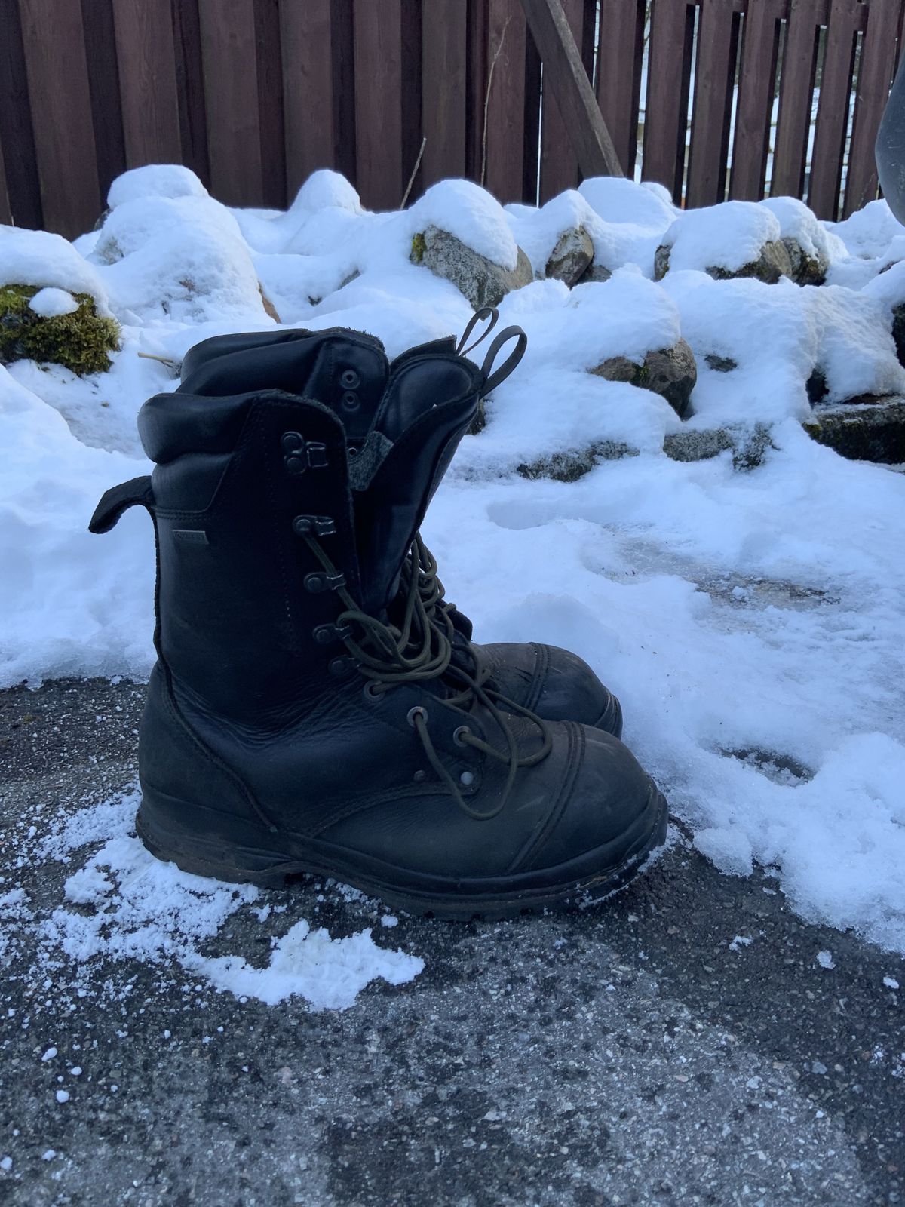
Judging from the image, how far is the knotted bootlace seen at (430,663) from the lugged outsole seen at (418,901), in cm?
About 14.3 cm, straight-line.
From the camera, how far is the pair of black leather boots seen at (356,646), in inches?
Somewhere near 33.6 in.
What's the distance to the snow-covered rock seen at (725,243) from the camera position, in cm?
Roughly 227.2 cm from the viewpoint.
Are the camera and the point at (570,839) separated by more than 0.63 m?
yes
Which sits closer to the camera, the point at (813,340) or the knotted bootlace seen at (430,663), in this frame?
It's the knotted bootlace seen at (430,663).
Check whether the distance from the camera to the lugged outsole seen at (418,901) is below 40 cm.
no
